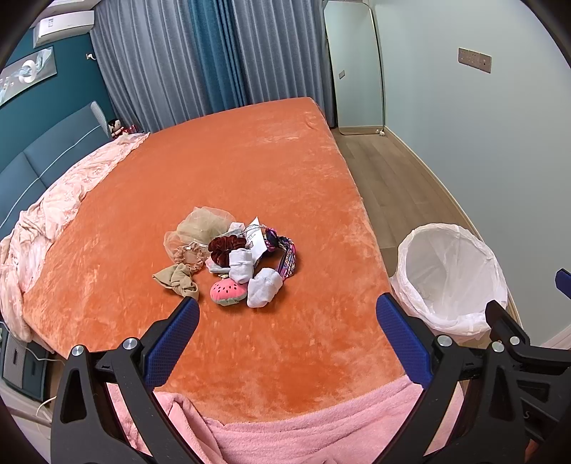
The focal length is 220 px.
**Need depth of the point at [258, 237] from the camera. I need it in centimetres. Tell me briefly.**
Roughly 42.0 cm from the viewpoint.

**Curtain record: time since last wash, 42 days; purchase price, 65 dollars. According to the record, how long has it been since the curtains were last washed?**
42 days

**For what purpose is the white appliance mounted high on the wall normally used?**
It is an air conditioner, which is normally used to cool the air in a room.

**How far from the watermelon toy at [228, 293] is the point at [258, 237]? I need it in centimetres. Tell me briefly.**
Estimated: 12.2 cm.

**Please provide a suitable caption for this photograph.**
A robotic gripper is positioned above a bed on which a small pile of assorted soft items rests.

**From the camera's point of view, which is nearer: the orange bed at [250, 171] or the dark red scrunchie at [223, 246]? Tell me briefly.**
The nearer one is the dark red scrunchie.

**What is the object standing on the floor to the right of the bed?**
It is a white bin fitted with a plastic liner.

